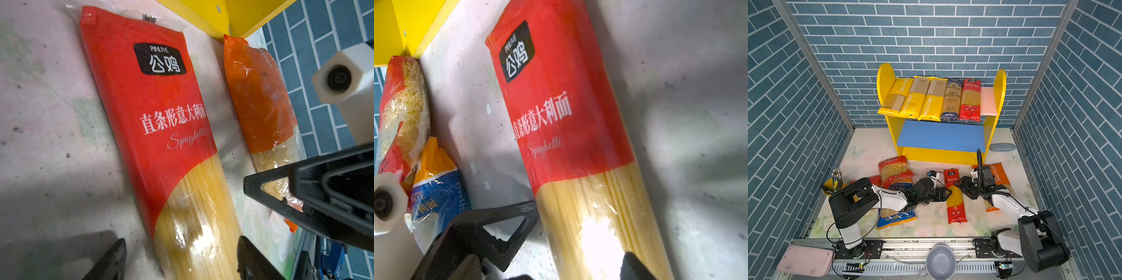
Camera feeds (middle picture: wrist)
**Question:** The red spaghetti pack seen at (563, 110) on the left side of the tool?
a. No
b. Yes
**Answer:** a

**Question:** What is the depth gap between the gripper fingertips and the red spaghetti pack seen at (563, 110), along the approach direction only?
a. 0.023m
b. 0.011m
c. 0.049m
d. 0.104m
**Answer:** c

